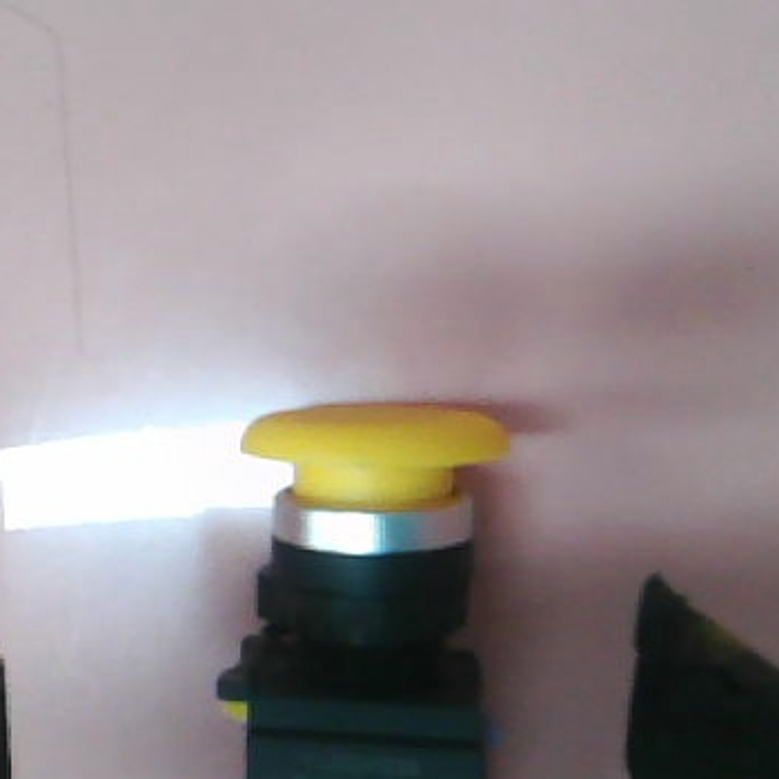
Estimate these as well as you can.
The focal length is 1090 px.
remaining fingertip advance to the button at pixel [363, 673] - 0.033 m.
